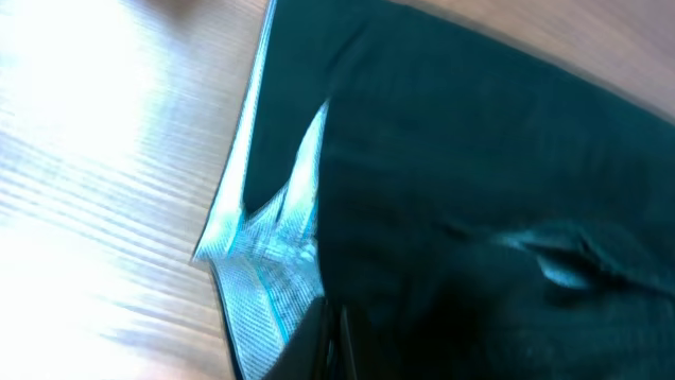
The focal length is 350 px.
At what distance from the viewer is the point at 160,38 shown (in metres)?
0.221

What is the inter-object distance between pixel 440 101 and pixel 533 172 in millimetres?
110

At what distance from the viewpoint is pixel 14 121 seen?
0.203 metres

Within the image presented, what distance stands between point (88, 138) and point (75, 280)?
0.091m

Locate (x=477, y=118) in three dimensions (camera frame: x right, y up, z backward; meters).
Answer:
(0.116, 0.059, -0.285)

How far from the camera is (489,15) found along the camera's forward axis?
0.938ft

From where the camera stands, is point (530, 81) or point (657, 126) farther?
point (657, 126)

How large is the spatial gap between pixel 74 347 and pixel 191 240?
3.91 inches

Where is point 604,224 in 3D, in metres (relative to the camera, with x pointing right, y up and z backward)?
(0.255, -0.033, -0.325)

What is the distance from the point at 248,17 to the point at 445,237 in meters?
0.218

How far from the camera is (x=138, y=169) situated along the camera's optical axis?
223 mm

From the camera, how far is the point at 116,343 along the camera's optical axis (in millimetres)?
228

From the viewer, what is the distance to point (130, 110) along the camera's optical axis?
0.219m

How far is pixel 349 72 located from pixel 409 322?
0.198 meters

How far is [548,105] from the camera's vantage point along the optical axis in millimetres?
306

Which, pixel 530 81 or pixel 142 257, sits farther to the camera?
pixel 530 81

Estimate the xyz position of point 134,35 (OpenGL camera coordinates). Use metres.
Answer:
(-0.129, 0.098, -0.217)

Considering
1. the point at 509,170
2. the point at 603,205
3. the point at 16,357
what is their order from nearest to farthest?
the point at 16,357
the point at 509,170
the point at 603,205

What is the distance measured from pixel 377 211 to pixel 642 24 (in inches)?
12.97

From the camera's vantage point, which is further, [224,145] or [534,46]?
[534,46]

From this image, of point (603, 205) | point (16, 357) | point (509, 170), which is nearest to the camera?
point (16, 357)

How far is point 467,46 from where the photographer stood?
0.918ft

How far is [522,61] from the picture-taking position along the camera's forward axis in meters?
0.298
